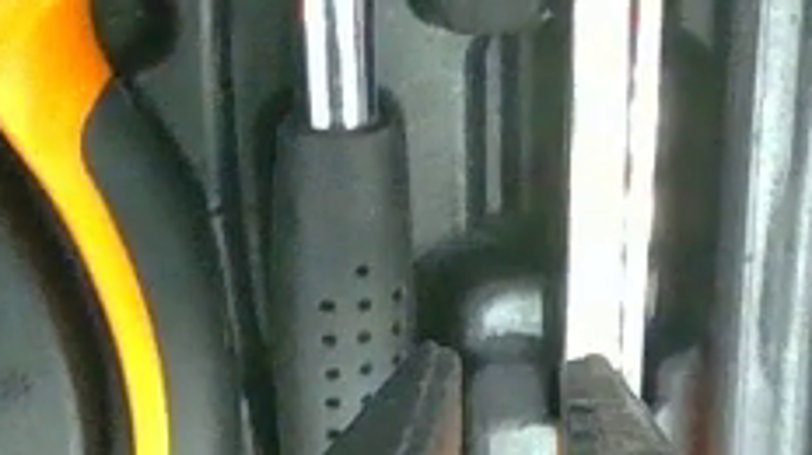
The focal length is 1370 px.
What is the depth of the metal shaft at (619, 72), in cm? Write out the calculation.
Physical size ≈ 1.1 cm
Edges: (572, 70), (660, 74)
Apparent size = sqrt((660 - 572)^2 + (74 - 70)^2) = 88 px
Distance from the camera = focal length * physical size / apparent size = 1370 * 1.1 / 88 = 17.1 cm
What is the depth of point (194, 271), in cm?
16.4
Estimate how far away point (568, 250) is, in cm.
16.5
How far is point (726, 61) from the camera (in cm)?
16.8
